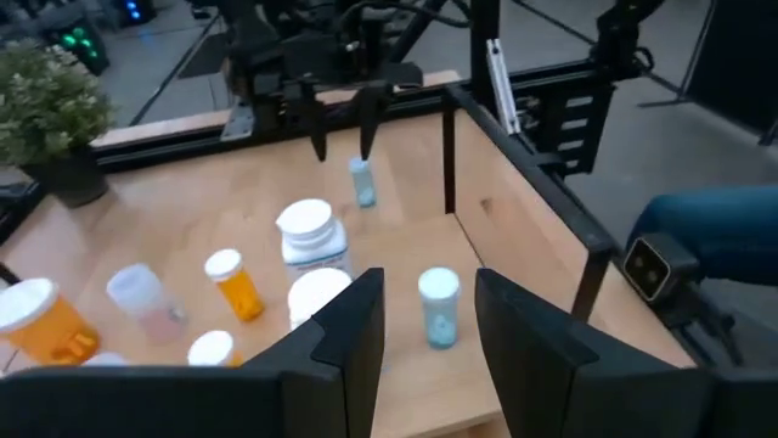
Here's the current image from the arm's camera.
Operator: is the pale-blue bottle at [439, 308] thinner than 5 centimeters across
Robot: Yep
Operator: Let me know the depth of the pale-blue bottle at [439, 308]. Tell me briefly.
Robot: The depth of the pale-blue bottle at [439, 308] is 25.2 centimeters.
